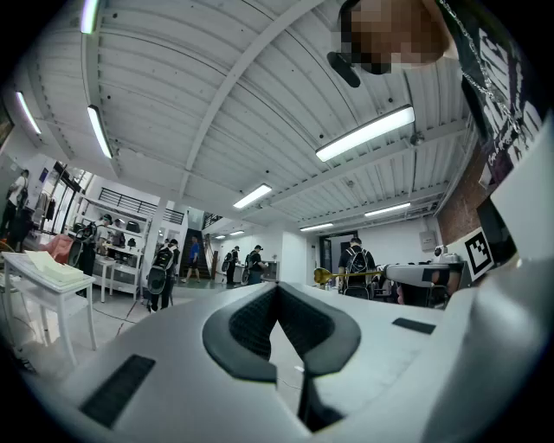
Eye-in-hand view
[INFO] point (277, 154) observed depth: 205 cm
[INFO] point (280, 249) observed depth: 448 cm
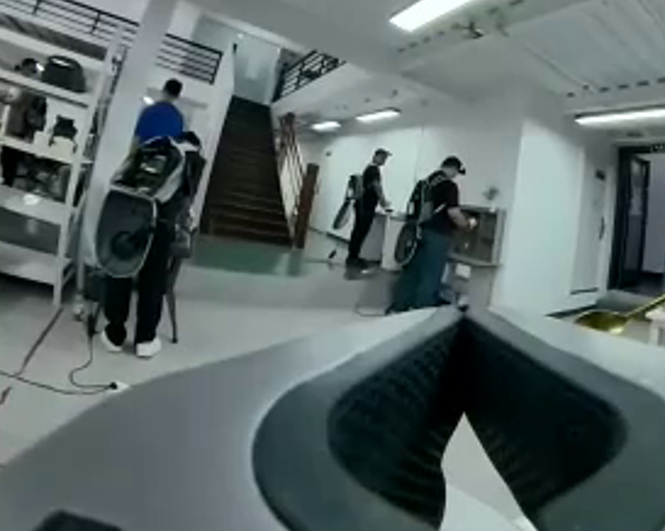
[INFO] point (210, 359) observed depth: 261 cm
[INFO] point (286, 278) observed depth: 396 cm
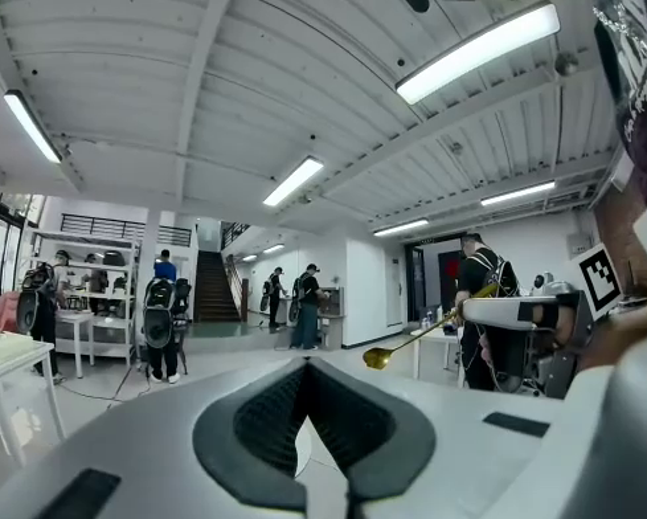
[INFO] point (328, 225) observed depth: 482 cm
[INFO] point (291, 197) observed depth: 356 cm
